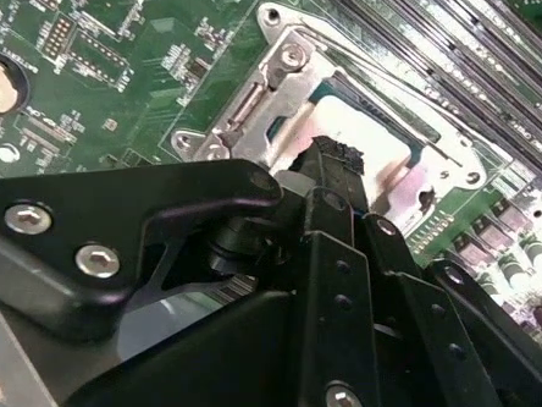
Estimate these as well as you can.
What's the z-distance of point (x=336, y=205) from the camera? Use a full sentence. The distance from the camera to point (x=336, y=205) comes out to 122 millimetres.
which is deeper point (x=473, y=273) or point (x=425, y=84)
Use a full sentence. From the camera's viewpoint, the farther of point (x=473, y=273) and point (x=425, y=84) is point (x=473, y=273).
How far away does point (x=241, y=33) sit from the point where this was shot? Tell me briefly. The camera depth at point (x=241, y=33) is 162 millimetres.
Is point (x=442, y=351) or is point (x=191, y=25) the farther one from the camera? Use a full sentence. Given point (x=442, y=351) and point (x=191, y=25), the farther one from the lens is point (x=191, y=25).
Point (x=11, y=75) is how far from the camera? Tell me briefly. The camera is separated from point (x=11, y=75) by 172 millimetres.
